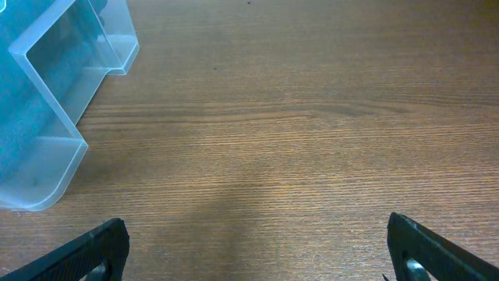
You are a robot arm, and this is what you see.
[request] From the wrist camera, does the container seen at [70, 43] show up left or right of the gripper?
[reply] Left
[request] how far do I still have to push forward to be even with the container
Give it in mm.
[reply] Approx. 195 millimeters
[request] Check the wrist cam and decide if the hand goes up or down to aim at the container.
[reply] Up
